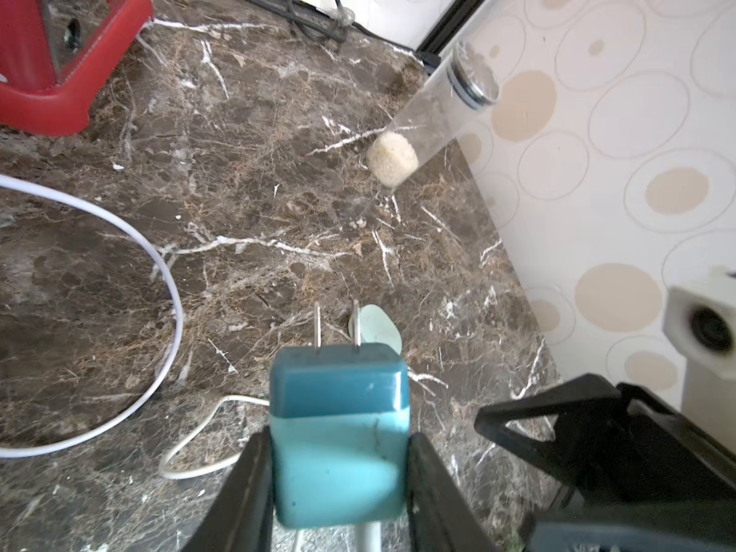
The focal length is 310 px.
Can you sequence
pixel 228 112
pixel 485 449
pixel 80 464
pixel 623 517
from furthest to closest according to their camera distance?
pixel 485 449 → pixel 228 112 → pixel 80 464 → pixel 623 517

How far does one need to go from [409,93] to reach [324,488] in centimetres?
58.8

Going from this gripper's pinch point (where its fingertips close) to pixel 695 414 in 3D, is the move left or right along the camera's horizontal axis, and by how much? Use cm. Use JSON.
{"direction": "right", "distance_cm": 17.6}

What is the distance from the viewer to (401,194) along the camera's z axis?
0.444 meters

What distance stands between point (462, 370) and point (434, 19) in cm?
61.6

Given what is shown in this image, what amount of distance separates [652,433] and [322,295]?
0.797 ft

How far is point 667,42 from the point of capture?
1.475 feet

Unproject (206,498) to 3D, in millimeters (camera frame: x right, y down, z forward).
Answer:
(-113, 145, 204)

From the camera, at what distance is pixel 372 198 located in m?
0.405

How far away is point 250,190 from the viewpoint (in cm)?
29.9

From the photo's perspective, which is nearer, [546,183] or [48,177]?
[48,177]

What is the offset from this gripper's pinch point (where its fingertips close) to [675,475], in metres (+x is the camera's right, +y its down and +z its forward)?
(0.154, 0.038, 0.067)

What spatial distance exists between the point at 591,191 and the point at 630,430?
1.489 feet

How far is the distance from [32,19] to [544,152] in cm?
64.1

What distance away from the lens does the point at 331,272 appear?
0.328 metres

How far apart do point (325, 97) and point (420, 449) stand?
43.0cm

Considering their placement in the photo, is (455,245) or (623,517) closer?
(623,517)

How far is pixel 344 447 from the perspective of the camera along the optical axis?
86 millimetres

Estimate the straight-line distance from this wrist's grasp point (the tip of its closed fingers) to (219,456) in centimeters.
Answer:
17.3

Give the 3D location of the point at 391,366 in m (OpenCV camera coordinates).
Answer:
(0.006, 0.025, 0.091)

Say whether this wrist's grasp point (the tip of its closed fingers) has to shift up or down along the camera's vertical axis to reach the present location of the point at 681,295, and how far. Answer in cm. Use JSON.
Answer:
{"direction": "up", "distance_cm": 4.2}

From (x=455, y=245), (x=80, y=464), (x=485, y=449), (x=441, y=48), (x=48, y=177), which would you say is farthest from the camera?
(x=441, y=48)

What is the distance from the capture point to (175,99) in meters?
0.279

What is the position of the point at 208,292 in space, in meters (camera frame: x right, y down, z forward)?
(-0.134, 0.013, 0.244)

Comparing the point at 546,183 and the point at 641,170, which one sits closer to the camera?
the point at 641,170

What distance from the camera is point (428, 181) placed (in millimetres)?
496

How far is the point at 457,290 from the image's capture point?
452 millimetres
